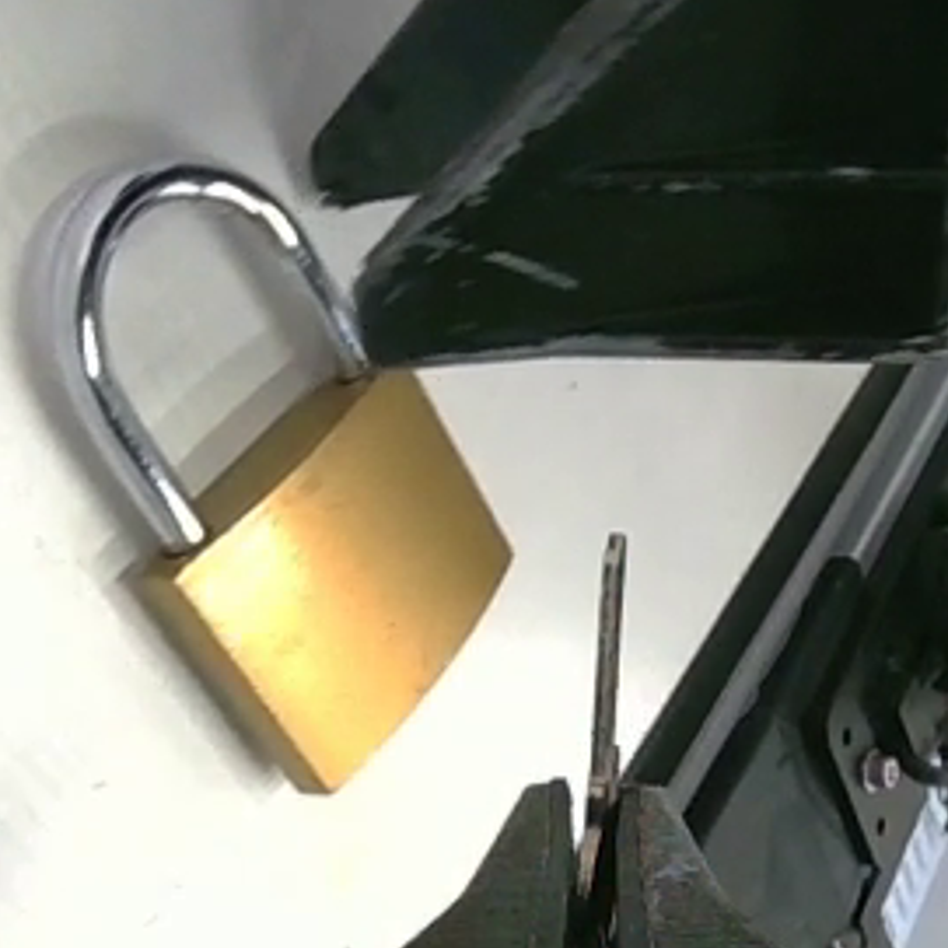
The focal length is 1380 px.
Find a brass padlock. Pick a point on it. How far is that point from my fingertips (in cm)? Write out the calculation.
Where the fingertips would meet: at (597, 813), depth ≈ 14.9 cm
Brass padlock: at (330, 571), depth ≈ 23.0 cm
Ahead = object depth − fingertip depth = 23.0 − 14.9 = 8.1 cm
Right of the fingertips ≈ -4.5 cm
Down from the fingertips ≈ -3.1 cm
Distance = √(ahead² + right² + down²) = √(8.1² + (-4.5)² + (-3.1)²) = 9.8 cm
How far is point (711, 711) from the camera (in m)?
0.37
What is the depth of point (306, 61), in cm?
24.2
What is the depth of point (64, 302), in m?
0.20
